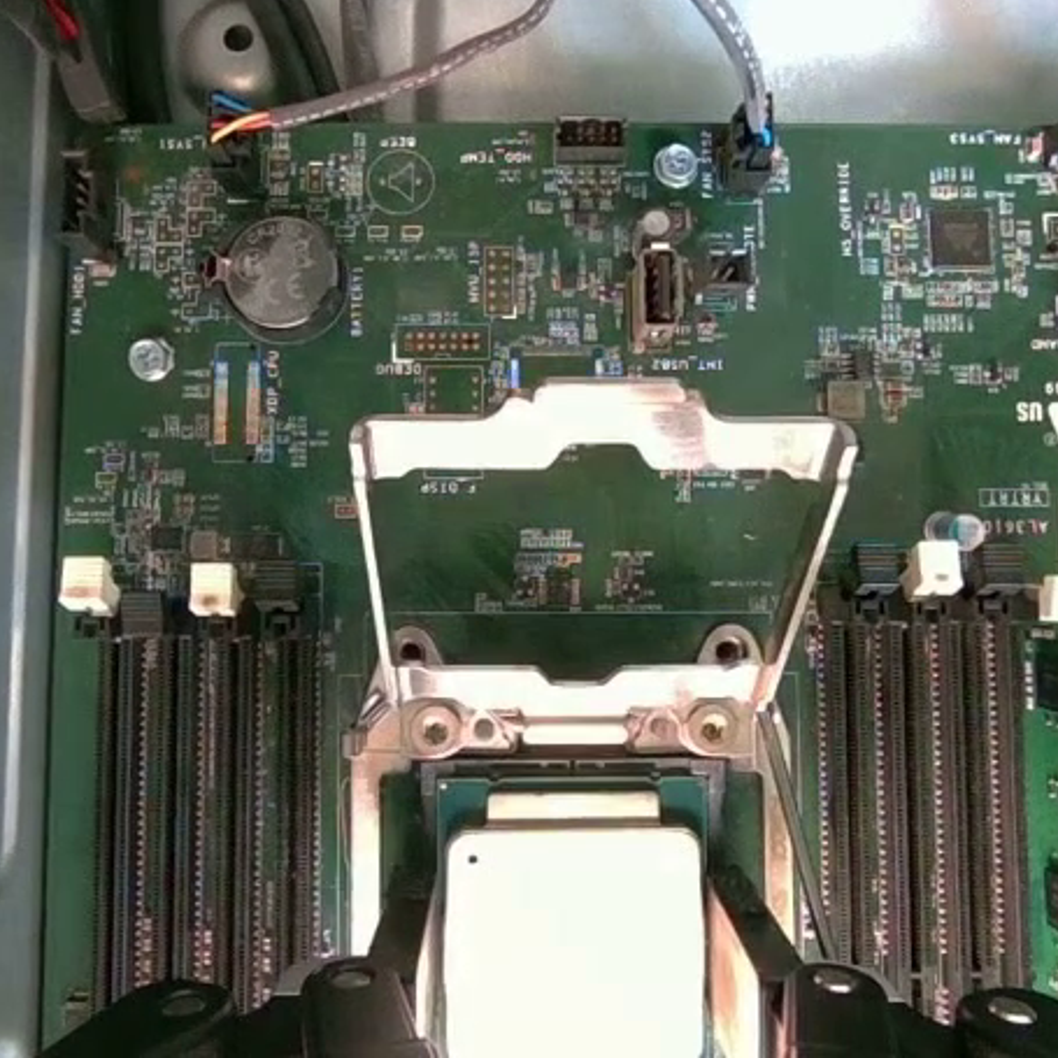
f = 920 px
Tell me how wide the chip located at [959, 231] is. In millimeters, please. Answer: Best guess: 11 millimeters.
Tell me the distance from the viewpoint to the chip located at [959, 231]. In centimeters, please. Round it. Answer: 17 centimeters or so.
